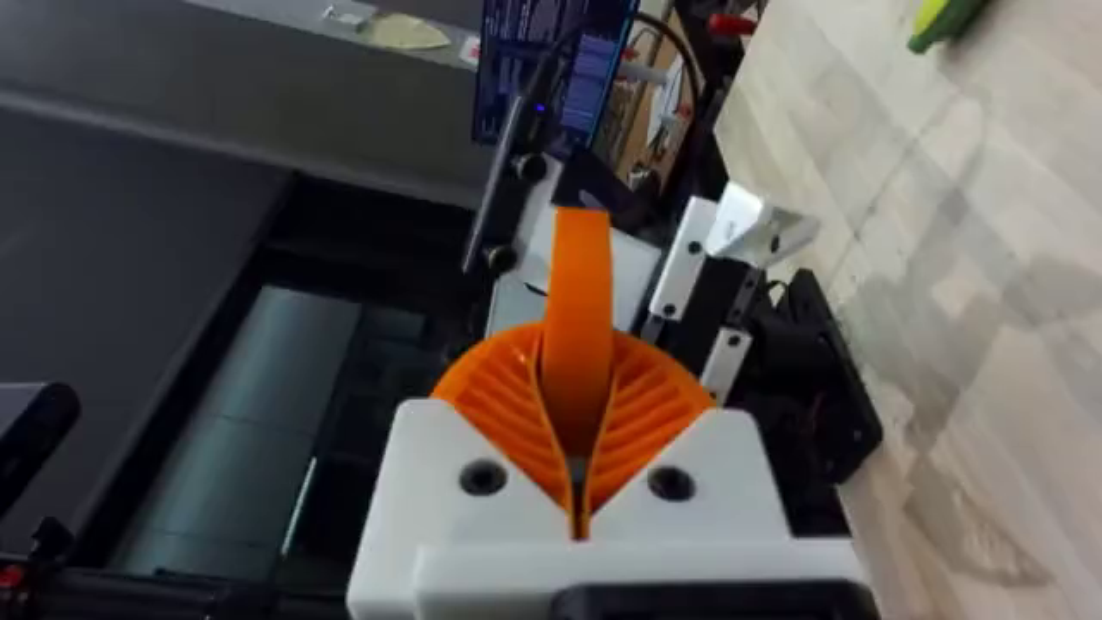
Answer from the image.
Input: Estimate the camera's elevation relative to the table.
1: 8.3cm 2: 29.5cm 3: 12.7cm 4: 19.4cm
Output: 2
